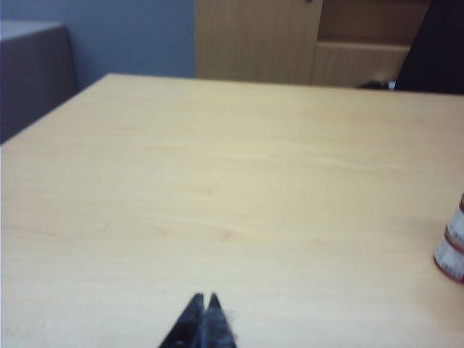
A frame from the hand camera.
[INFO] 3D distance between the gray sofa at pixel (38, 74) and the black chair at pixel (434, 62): 189.2 cm
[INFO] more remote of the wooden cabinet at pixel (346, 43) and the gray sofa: the gray sofa
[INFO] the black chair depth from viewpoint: 124.9 cm
